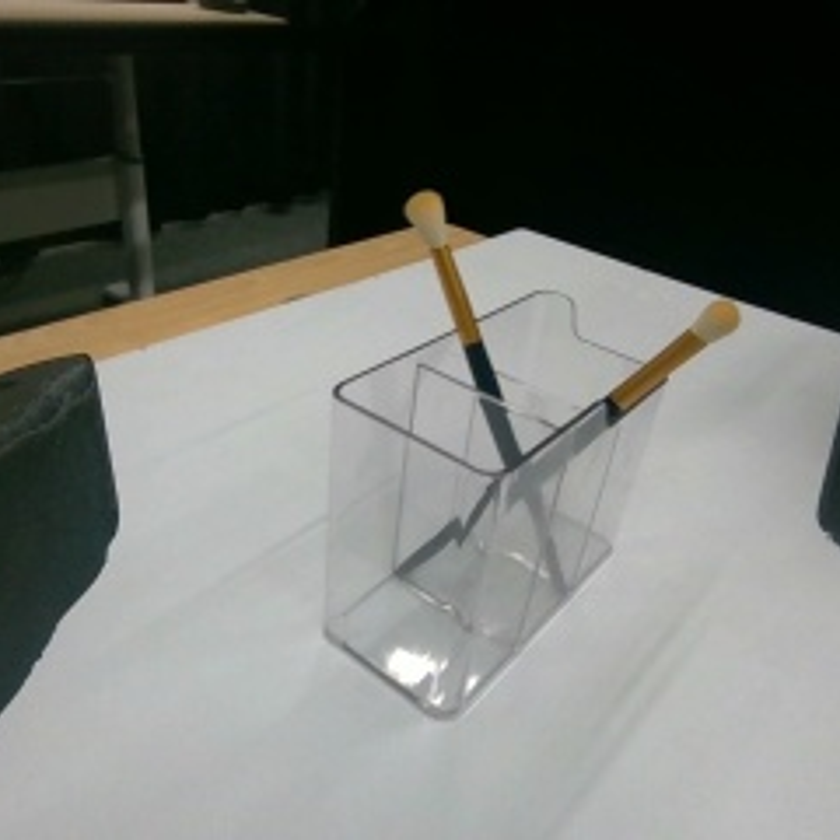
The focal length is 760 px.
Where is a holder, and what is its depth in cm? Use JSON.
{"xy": [446, 607], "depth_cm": 23.1}
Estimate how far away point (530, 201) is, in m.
1.21
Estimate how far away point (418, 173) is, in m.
1.40
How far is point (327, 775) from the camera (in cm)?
23.1
